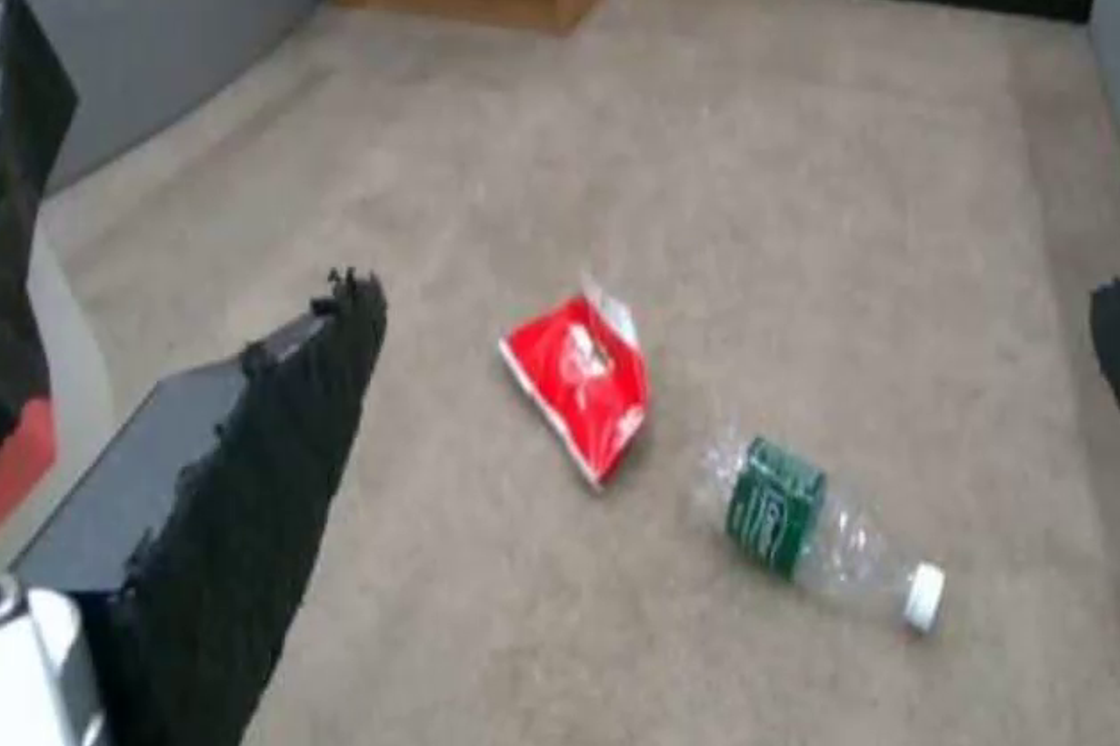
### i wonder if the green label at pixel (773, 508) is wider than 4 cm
Yes.

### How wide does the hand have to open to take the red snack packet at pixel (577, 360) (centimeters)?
Width-wise, the red snack packet at pixel (577, 360) comes in at 8.7 cm.

